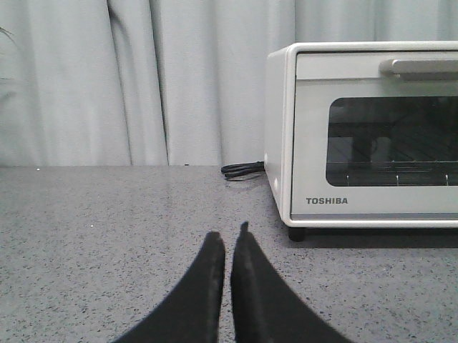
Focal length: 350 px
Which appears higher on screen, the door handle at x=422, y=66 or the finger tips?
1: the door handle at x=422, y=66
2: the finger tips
1
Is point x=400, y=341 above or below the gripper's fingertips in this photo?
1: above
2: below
2
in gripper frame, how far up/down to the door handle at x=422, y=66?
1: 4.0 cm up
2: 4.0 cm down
1
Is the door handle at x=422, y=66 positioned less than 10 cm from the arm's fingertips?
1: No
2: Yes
1
